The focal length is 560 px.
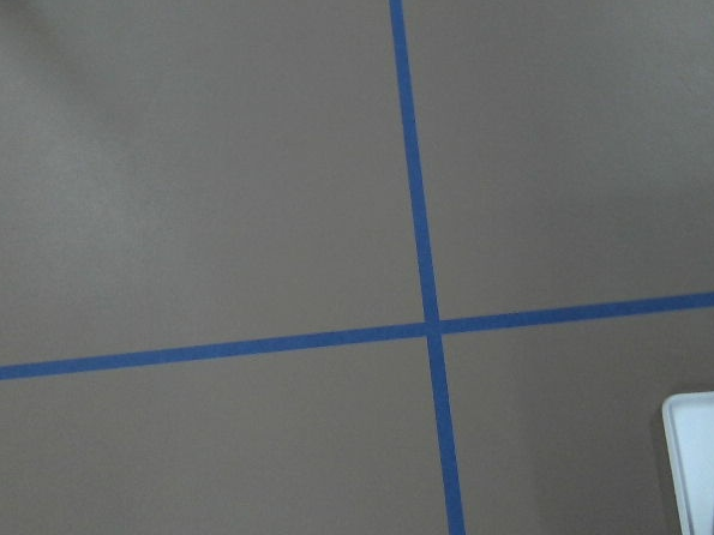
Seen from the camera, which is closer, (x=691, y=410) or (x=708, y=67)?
(x=691, y=410)

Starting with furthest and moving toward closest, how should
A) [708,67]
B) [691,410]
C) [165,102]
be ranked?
[165,102]
[708,67]
[691,410]

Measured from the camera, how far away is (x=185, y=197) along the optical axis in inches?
16.92

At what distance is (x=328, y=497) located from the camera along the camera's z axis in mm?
393

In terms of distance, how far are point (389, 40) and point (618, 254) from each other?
0.228 meters

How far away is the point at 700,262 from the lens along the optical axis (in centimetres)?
37.6

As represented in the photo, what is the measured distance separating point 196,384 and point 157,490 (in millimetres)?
82

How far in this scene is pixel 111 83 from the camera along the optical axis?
0.448 metres

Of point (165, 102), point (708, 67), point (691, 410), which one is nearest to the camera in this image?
point (691, 410)

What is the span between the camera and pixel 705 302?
371 mm

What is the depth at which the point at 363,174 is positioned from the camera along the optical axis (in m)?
0.414

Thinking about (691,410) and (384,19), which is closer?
(691,410)

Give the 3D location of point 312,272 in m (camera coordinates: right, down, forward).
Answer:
(-0.033, 0.004, 0.411)

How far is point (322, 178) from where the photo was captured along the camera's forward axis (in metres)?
0.417

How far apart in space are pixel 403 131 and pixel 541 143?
9.9 cm

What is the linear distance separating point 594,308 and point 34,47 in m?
0.481

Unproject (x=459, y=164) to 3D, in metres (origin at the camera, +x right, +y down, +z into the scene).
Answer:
(0.074, -0.074, 0.405)

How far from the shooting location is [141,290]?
427 millimetres

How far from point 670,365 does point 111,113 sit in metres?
0.452

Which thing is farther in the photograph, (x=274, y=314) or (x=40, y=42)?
(x=40, y=42)

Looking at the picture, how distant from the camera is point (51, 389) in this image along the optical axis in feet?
1.404

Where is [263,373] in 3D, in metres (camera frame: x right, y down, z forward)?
(-0.068, 0.078, 0.408)

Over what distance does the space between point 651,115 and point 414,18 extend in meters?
0.184
